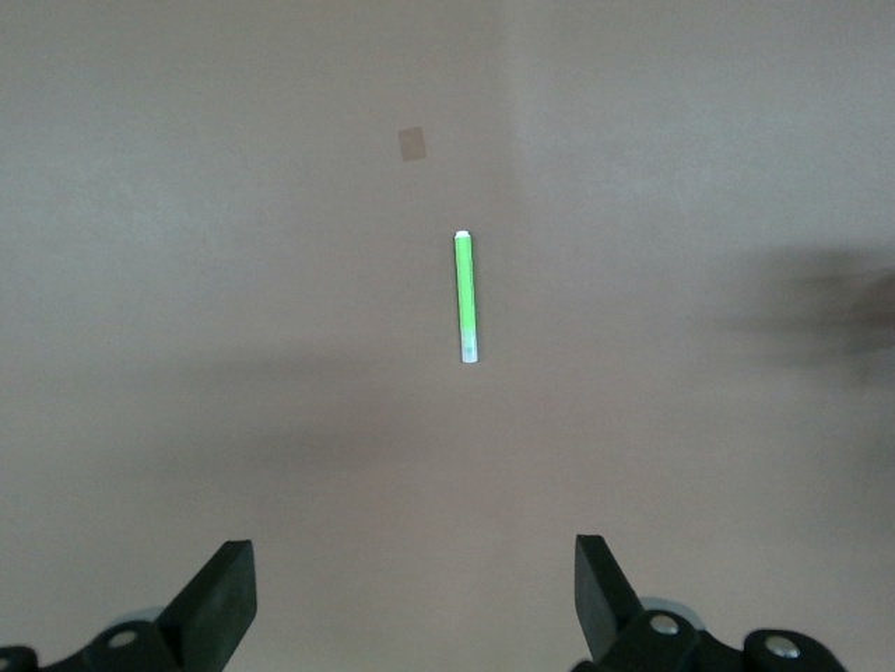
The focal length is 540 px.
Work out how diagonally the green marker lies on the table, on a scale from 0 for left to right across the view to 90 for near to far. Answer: 86°
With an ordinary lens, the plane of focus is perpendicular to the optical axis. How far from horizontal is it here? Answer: 9°
